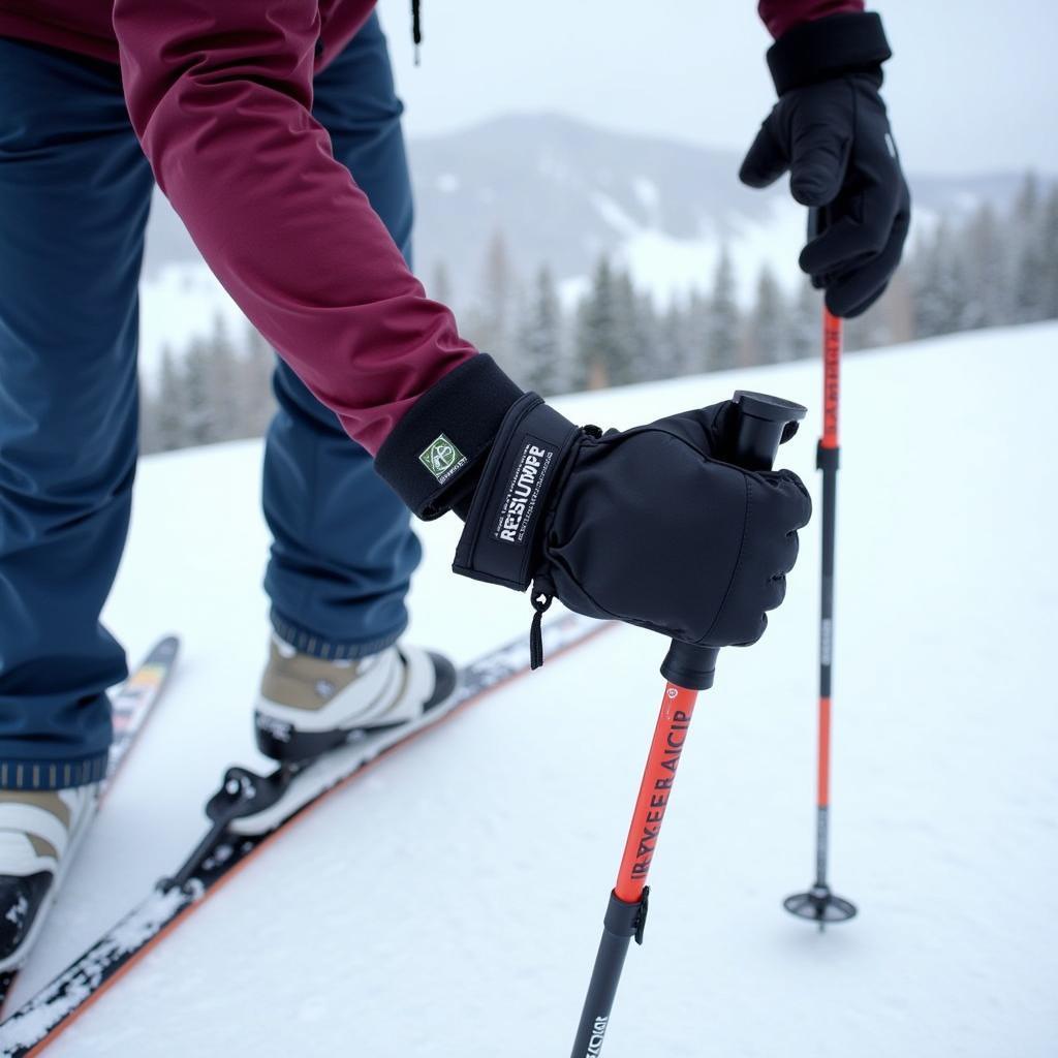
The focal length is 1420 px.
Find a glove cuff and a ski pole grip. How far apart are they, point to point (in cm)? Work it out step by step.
Glove cuff: pixel (516, 495), depth ~ 79.7 cm
Ski pole grip: pixel (744, 455), depth ~ 80.8 cm
Offset in the image plane ~ 13.2 cm
Depth offset = 80.8 - 79.7 = 1.1 cm
Straight-line distance = sqrt(offset in the image plane**2 + depth offset**2) = sqrt(13.2**2 + 1.1**2) = 13.2 cm
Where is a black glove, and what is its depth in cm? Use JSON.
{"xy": [601, 508], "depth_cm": 78.4}
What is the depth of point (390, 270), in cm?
81.2
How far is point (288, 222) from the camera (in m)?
0.798
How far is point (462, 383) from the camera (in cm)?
80.7
